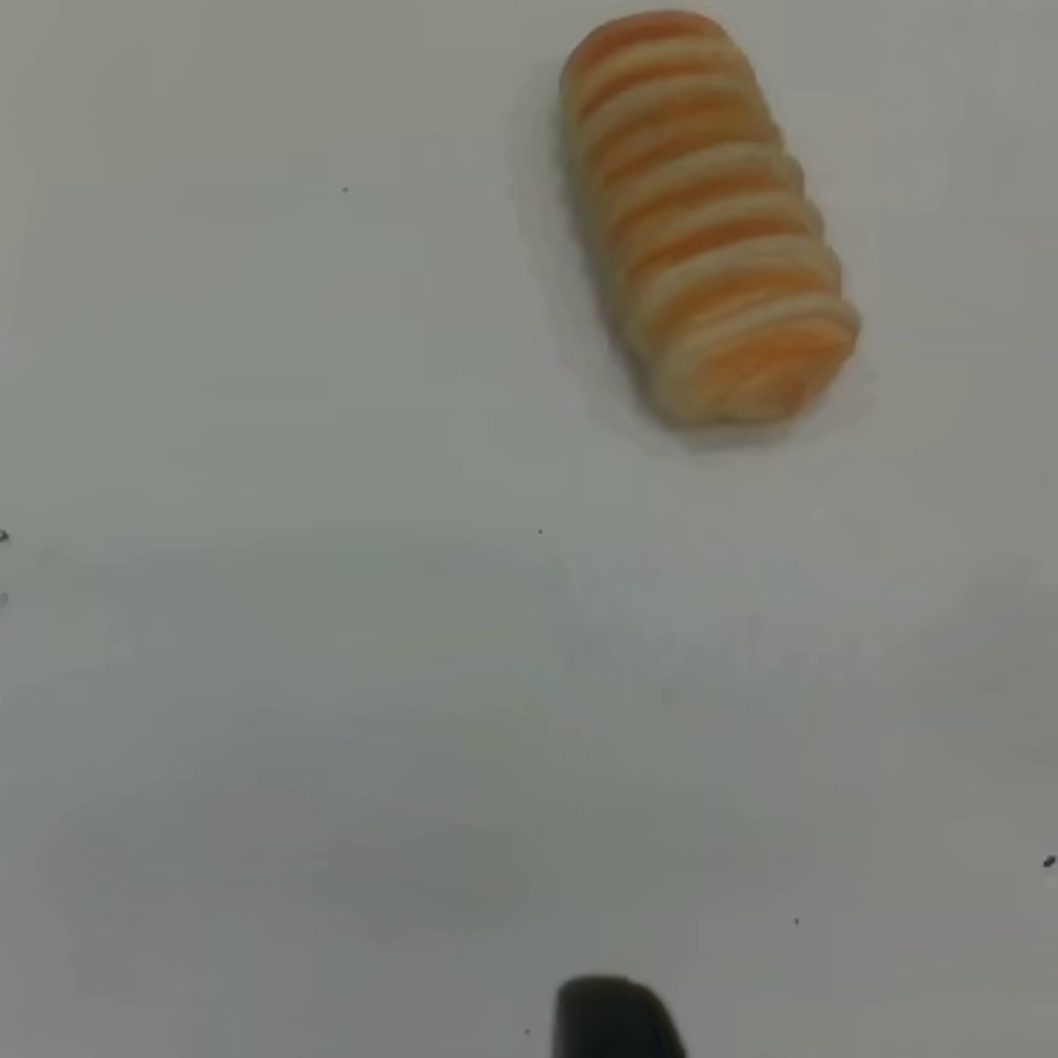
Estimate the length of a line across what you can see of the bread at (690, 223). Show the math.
Actual size ≈ 6.5 cm
Edges: (590, 260), (802, 183)
Size in pixels = √((802 - 590)² + (260 - 183)²) = 226 px
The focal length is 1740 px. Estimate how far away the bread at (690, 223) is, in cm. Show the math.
Distance from the camera = focal length × actual size / size in pixels = 1740 × 6.5 / 226 = 50.0 cm
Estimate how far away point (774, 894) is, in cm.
45.4
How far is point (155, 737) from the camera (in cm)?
47.8
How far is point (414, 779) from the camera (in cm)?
47.1
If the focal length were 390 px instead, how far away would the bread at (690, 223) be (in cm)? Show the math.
Distance from the camera = focal length × actual size / size in pixels = 390 × 6.5 / 226 = 11.2 cm
